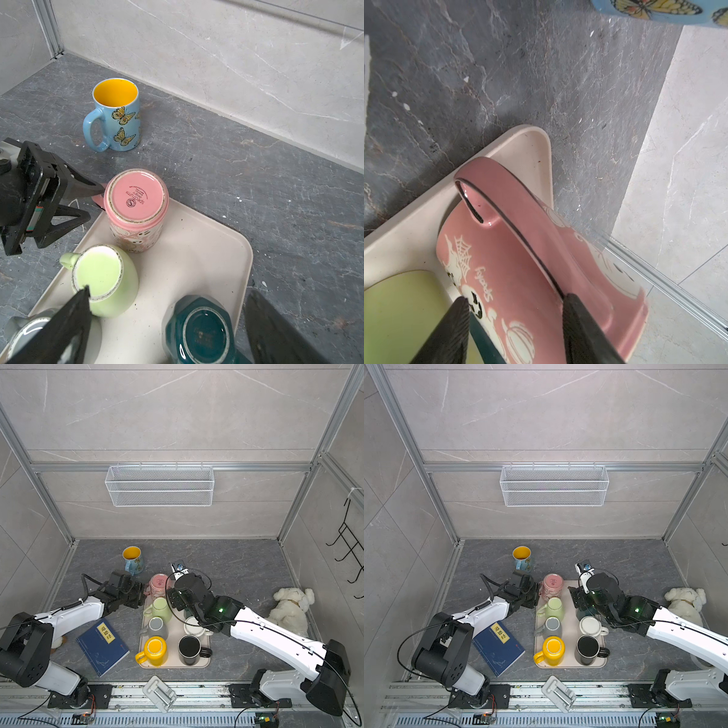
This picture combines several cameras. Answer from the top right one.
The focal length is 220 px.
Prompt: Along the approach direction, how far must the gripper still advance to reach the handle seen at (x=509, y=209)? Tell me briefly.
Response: Something like 3.1cm.

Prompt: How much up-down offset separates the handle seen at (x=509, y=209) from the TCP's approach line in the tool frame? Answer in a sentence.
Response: Move 2.9cm up.

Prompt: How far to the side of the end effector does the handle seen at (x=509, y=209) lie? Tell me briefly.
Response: 0.4cm left, approximately.

